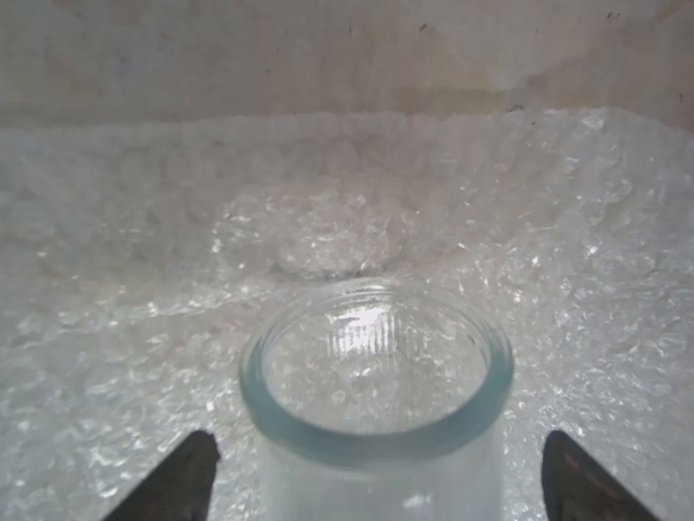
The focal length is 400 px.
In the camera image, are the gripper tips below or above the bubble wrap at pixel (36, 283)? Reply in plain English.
In the camera image, the gripper tips are below the bubble wrap at pixel (36, 283).
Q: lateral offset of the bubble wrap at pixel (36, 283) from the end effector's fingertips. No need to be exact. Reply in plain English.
About 86 mm to the left.
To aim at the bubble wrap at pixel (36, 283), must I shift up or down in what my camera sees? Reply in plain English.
Direction: up.
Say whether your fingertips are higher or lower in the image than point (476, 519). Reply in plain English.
The fingertips are higher in the image.
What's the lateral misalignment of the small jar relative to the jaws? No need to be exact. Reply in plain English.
7 mm to the right, more or less.
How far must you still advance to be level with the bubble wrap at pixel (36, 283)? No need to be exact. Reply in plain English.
Roughly 23 mm ahead of the tips.
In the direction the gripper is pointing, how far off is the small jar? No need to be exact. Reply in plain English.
40 mm or so.
